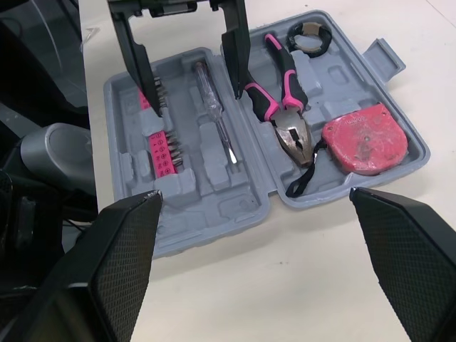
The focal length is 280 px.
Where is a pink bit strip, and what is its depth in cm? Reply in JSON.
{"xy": [160, 143], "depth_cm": 25.0}
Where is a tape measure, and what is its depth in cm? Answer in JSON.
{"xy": [365, 139], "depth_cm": 21.8}
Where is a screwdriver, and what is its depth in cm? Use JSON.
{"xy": [211, 107], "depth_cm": 26.1}
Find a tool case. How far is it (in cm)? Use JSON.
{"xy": [213, 214], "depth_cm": 22.5}
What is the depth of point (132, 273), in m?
0.073
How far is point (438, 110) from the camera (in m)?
0.242
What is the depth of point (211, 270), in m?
0.211
